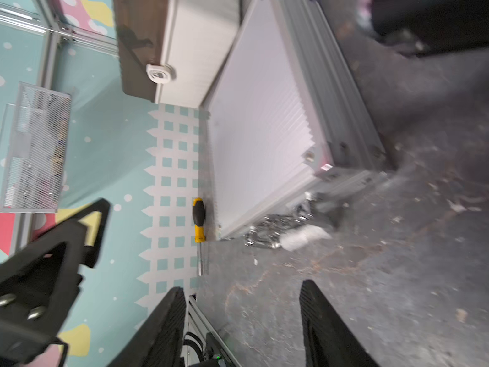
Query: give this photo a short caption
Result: gripper over a cluttered grey floor
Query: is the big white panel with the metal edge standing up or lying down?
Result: it's tilted in the view, so i can't say for sure whether it's standing or lying.
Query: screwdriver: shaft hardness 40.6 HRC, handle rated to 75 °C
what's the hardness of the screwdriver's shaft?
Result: the shaft hardness is 40.6 HRC.
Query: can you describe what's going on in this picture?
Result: a camera by a black gripper looks over a scuffed grey surface with a large white and silver boxy object on it. a yellow and black screwdriver lies near a pastel patterned backing with white picket fence shapes, and there's a small clump of metallic and whitish bits by the box.
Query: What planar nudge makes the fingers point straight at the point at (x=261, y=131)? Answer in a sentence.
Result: That's 1.9 cm to the right and 4.1 cm up.
